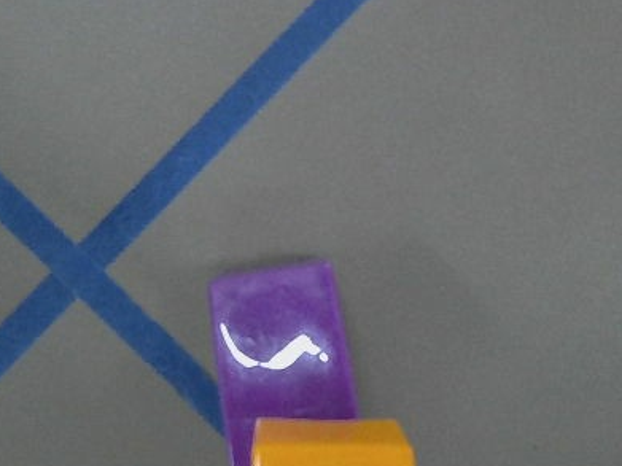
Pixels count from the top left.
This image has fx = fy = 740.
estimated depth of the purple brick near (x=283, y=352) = 172 mm.
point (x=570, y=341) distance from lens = 202 mm.
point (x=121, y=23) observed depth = 195 mm.
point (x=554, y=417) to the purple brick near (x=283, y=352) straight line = 81 mm.
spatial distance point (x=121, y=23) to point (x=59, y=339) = 87 mm.
